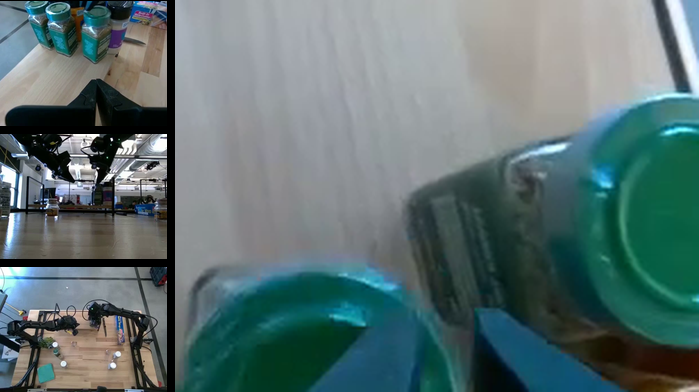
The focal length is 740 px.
How far from the camera would you say the green lid at <250, 379> is? 4.2 in.
Give me the direct distance from the green lid at <250, 379> to pixel <451, 17>. 6.2 in.
Estimate the true distance between pixel <527, 94> and pixel <262, 309>. 6.0 in.
